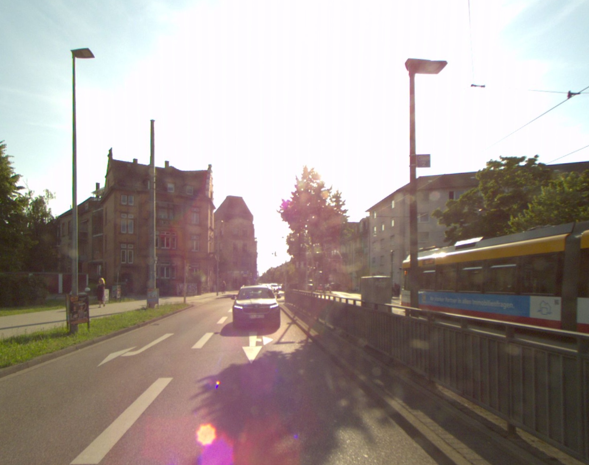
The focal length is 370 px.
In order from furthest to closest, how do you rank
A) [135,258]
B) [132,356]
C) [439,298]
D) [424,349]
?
[135,258]
[439,298]
[132,356]
[424,349]

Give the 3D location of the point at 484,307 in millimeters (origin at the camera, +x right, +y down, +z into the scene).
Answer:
(6798, 2796, 14018)

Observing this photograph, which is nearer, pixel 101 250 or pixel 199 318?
pixel 199 318

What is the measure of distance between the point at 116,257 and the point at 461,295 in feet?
127

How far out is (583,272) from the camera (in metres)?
10.4

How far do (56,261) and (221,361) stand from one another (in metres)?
60.5

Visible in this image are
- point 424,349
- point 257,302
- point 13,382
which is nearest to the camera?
point 424,349

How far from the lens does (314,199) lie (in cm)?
1540

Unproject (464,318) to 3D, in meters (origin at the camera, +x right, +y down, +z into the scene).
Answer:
(6.66, 3.50, 15.14)

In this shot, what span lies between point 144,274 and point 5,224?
18.4m

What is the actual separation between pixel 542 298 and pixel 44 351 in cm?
1365

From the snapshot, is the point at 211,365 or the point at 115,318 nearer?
the point at 211,365

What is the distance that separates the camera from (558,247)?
1114cm

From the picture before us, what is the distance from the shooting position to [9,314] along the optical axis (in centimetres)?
1478

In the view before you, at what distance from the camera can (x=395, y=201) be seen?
60845 millimetres

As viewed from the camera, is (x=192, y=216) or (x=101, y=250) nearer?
(x=192, y=216)

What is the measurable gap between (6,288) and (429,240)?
52213 millimetres

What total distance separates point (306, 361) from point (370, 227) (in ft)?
218

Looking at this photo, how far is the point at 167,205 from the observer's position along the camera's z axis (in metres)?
46.1

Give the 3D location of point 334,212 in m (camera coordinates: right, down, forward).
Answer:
(1.45, -0.71, 15.04)

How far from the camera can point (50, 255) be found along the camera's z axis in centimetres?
5502

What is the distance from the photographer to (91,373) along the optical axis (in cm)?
647

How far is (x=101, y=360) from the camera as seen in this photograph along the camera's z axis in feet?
25.4
